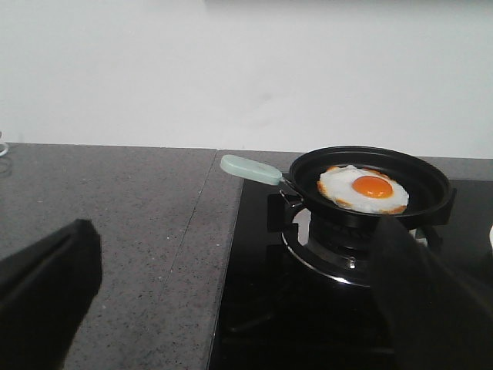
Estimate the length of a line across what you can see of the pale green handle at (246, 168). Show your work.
Actual span ≈ 6.4 cm
Edge pixels: (221, 161), (281, 178)
Apparent span = √((281 - 221)² + (178 - 161)²) = 62 px
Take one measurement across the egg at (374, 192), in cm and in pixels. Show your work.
Actual span ≈ 9.4 cm
Edge pixels: (319, 180), (407, 200)
Apparent span = √((407 - 319)² + (200 - 180)²) = 90 px
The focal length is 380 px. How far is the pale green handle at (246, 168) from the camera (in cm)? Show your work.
Depth = focal length × actual span / apparent span = 380 × 6.4 / 62 = 39.2 cm
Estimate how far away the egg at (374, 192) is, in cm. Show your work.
Depth = focal length × actual span / apparent span = 380 × 9.4 / 90 = 39.7 cm
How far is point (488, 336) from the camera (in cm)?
6.4
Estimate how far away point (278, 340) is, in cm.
32.3
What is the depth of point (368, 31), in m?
0.605
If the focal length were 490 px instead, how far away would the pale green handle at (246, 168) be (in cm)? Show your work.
Depth = focal length × actual span / apparent span = 490 × 6.4 / 62 = 50.6 cm
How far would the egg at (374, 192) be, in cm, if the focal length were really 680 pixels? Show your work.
Depth = focal length × actual span / apparent span = 680 × 9.4 / 90 = 71.0 cm
